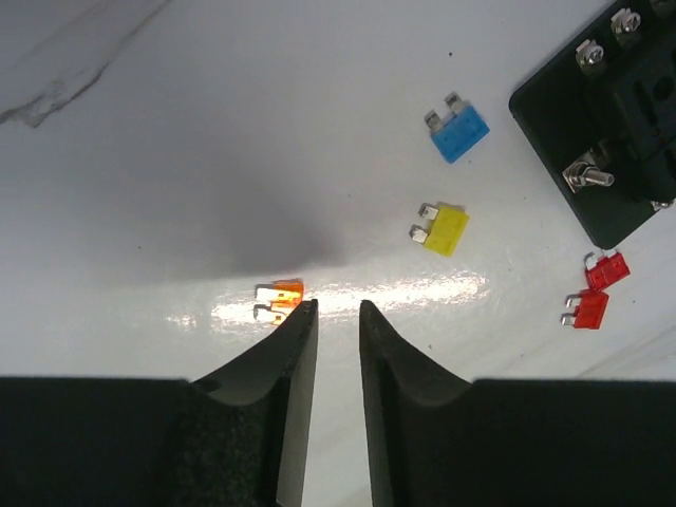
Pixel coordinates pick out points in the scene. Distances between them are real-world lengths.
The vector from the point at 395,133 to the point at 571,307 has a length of 12.3 centimeters.
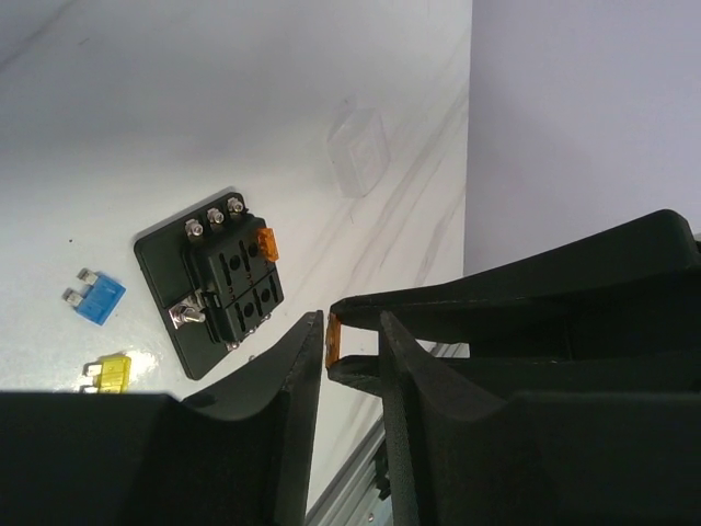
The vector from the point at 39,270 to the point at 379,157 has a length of 25.2 centimeters.
